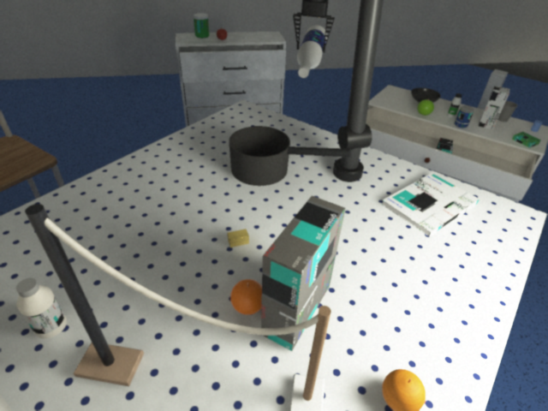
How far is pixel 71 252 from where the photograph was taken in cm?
83.0

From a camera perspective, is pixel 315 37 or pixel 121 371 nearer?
pixel 121 371

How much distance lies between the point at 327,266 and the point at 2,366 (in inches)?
22.70

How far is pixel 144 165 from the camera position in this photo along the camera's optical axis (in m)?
1.096

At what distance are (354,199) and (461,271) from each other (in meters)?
0.311

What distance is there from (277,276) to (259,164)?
480mm

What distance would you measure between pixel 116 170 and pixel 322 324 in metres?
0.834

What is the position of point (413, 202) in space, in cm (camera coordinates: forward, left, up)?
(98.1, -36.5, 0.8)

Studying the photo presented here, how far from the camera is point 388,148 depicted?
1884 millimetres

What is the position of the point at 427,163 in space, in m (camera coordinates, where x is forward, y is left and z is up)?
(1.807, -0.737, 0.199)

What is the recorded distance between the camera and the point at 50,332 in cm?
66.5

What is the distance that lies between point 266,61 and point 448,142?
3.347ft

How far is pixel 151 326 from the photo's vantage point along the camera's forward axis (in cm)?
69.6

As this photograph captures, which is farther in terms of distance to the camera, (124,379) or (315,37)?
(315,37)

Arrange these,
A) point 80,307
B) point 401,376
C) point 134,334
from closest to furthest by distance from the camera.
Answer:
point 80,307 → point 401,376 → point 134,334

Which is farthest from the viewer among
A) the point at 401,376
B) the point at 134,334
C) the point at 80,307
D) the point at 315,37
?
the point at 315,37

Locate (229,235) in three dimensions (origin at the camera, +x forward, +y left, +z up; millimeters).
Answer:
(852, 100, -67)

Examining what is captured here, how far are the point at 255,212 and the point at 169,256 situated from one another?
0.241 metres

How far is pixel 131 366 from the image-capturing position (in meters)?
0.623

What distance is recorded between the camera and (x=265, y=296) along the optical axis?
2.011 ft

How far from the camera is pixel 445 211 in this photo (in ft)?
3.137

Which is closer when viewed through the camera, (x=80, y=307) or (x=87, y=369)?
(x=80, y=307)

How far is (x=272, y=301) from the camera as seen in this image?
2.000 feet
